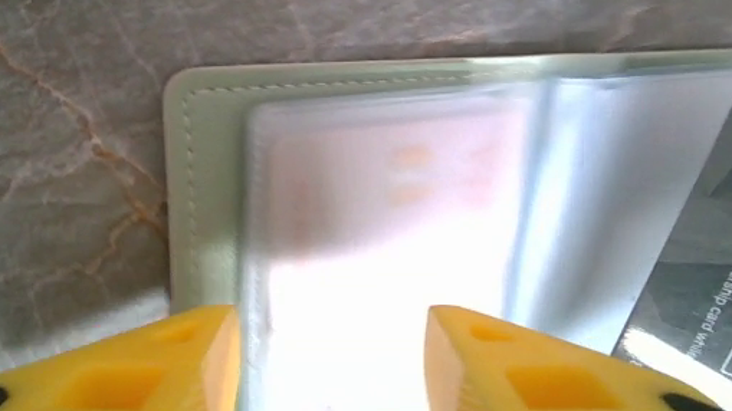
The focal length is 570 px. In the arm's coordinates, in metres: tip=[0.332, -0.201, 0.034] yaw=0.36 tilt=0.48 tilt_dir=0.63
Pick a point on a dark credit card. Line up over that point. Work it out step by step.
Dark credit card: at (719, 265)
Spot straight below the gripper: (287, 273)
Offset right in the image ≈ 0.106 m
Offset up in the image ≈ -0.019 m
Image right, in the arm's axes = (cos(yaw), sin(yaw)) = (cos(0.36), sin(0.36)) = (0.936, 0.352)
Image up, in the arm's axes = (-sin(yaw), cos(yaw)) = (-0.352, 0.936)
Move = offset right × image right + offset up × image up = 0.106 × (0.936, 0.352) + (-0.019) × (-0.352, 0.936) = (0.106, 0.020) m
Goal = tip + move = (0.332, -0.201) + (0.106, 0.020) = (0.438, -0.181) m
Distance to move = √(0.106² + 0.020²) = 0.108 m
Already lined up (within 0.02 m)? 0.108 ≥ 0.02, so no
